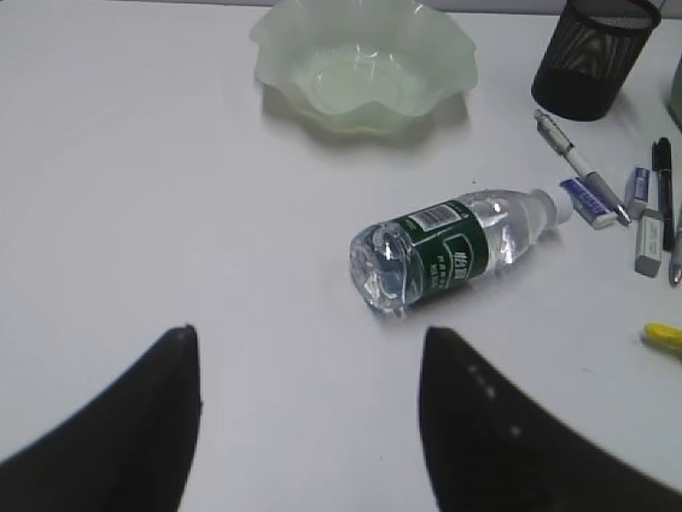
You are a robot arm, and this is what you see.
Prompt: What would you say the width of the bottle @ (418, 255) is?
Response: Just about 0.054 m.

